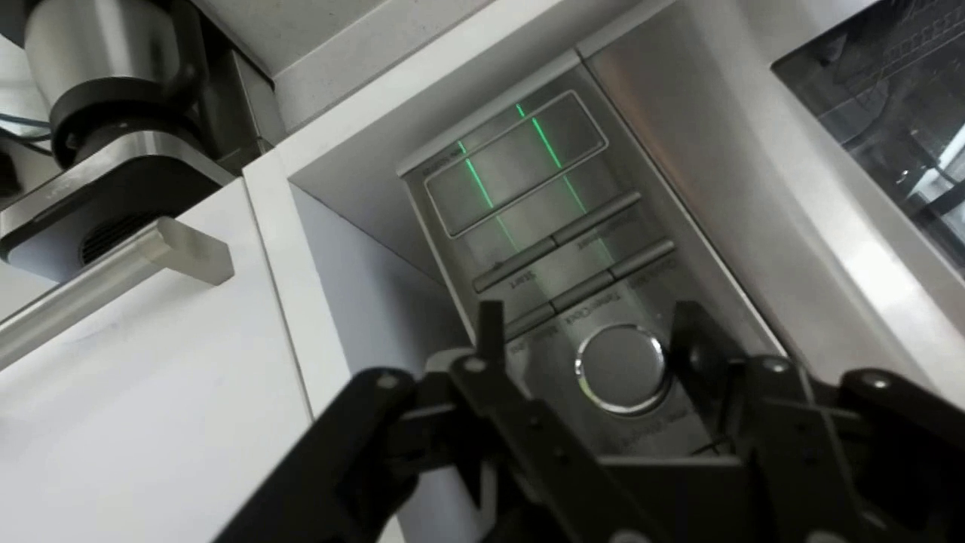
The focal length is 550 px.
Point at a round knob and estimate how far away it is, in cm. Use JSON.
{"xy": [621, 368], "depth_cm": 16.4}
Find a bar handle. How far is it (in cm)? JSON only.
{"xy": [169, 246], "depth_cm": 20.6}
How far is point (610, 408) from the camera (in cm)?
16.3
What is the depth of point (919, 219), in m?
0.164
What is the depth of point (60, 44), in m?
0.523
